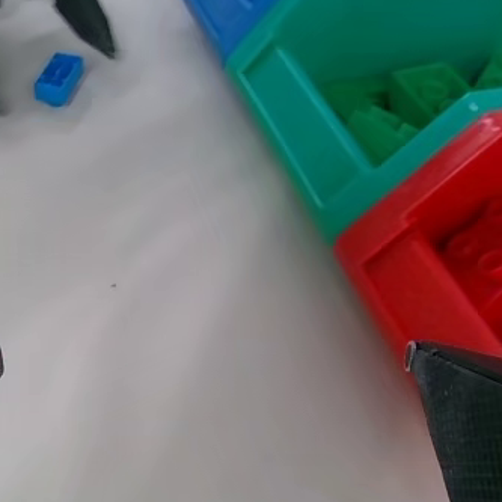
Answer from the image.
How wide should I open the fingers to get around the blue block at (56, 85) (centimetres)? No need to be exact. Just the number.

2

